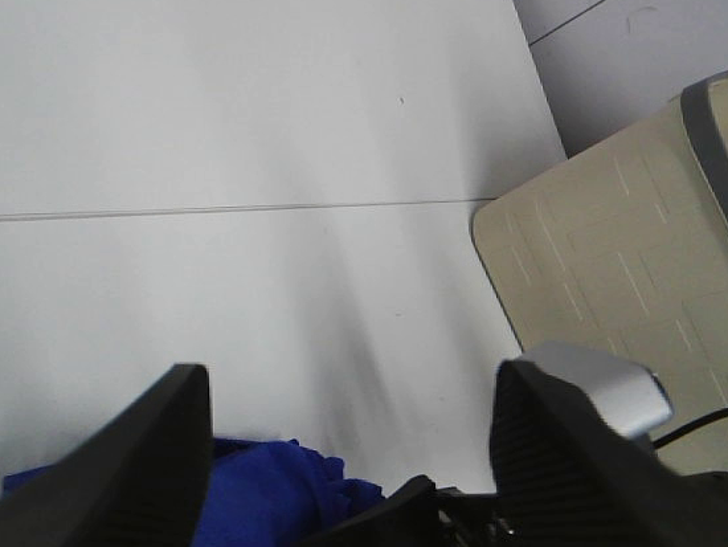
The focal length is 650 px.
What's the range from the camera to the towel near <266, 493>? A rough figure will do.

32 cm.

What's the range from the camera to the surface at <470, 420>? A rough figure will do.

50 cm.

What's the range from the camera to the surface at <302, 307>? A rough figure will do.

42 cm.

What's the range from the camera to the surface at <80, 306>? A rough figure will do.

32 cm.

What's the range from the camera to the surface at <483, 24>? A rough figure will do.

69 cm.

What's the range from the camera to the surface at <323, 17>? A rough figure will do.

51 cm.

